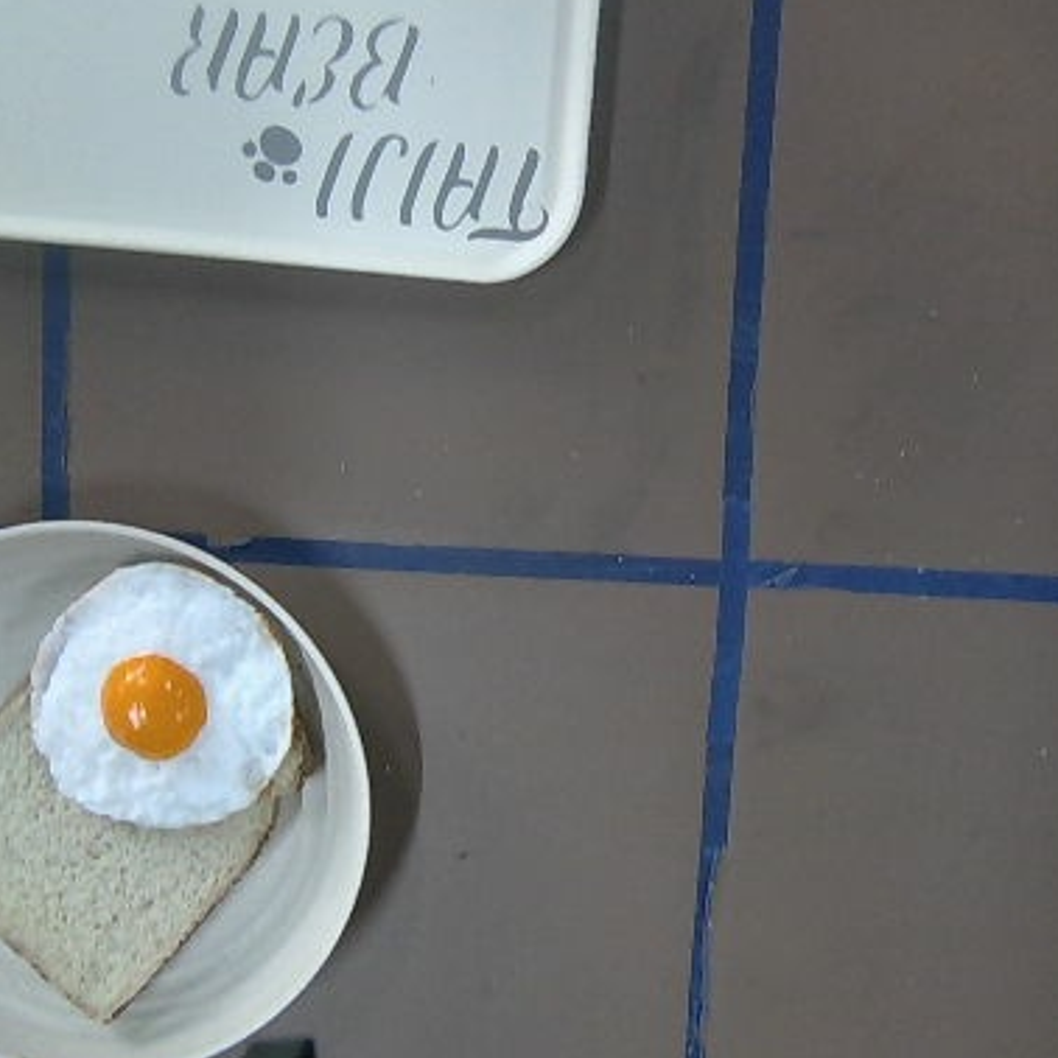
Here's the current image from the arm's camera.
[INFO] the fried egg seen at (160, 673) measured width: 89 millimeters
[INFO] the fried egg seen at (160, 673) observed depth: 439 millimeters
